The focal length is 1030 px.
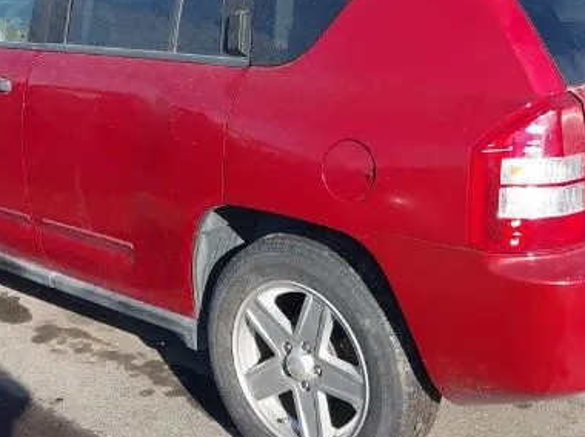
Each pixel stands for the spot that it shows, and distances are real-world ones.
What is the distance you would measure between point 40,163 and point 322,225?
4.36 ft

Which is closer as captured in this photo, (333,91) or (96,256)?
(333,91)

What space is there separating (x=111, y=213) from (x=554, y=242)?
5.31ft

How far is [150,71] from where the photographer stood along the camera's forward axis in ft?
11.3

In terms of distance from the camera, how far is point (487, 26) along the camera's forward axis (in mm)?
2762

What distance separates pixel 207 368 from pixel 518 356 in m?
1.74

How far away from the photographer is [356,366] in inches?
126

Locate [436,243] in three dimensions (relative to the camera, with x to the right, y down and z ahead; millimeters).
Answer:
(389, 67, 2800)

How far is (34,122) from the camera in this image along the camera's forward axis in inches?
151

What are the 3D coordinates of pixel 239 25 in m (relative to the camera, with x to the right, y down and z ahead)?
(-0.17, -0.61, 3.25)

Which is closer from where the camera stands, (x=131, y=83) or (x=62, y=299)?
(x=131, y=83)

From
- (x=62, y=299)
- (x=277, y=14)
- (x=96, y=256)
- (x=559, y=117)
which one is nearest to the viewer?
(x=559, y=117)

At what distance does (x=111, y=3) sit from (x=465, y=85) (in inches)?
59.3

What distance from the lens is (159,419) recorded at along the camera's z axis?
12.5ft

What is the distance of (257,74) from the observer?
3169mm

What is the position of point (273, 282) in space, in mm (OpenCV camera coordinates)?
(-59, 196, 3232)

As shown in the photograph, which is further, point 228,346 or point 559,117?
point 228,346

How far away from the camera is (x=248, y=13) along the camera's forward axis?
3.25 m

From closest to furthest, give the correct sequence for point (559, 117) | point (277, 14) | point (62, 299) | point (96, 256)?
point (559, 117), point (277, 14), point (96, 256), point (62, 299)

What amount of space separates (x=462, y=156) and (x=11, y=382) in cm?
222

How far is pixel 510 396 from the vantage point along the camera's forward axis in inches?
114

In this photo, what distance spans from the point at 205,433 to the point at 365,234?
1.18m

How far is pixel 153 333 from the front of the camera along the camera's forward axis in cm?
454
